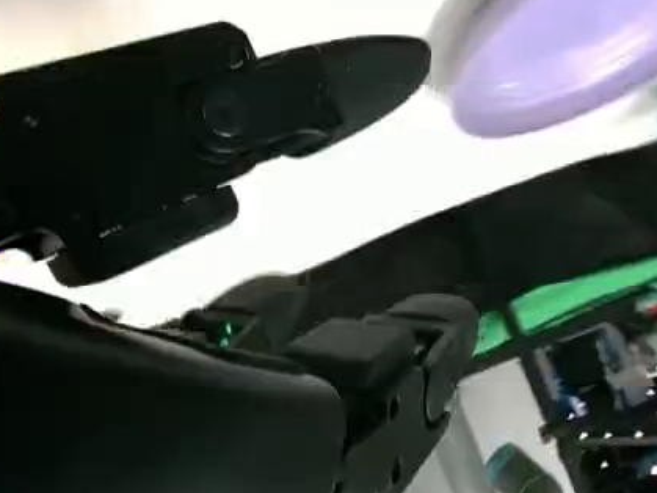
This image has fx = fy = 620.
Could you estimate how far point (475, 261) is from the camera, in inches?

about 36.9 in

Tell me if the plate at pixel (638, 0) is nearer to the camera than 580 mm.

yes

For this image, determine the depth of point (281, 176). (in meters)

about 0.403 m

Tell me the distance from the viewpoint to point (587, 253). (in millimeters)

about 907 mm

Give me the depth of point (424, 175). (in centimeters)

about 49.1 cm

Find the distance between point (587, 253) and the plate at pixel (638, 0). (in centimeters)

about 63.1 cm

